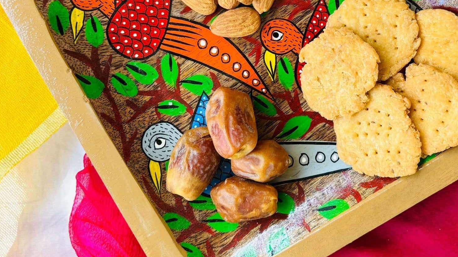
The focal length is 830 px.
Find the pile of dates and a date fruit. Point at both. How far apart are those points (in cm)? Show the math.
Pile of dates: pixel (233, 147), depth ≈ 36.3 cm
Date fruit: pixel (192, 164), depth ≈ 36.4 cm
Difference across the image ≈ 2.0 cm
Depth difference = 36.4 - 36.3 = 0.1 cm
Distance = √(difference across the image² + depth difference²) = √(2.0² + 0.1²) = 2.0 cm
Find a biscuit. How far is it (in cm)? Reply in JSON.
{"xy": [381, 25], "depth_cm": 37.5}
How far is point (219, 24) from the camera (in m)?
0.379
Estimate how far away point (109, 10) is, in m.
0.375
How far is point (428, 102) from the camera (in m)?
0.367
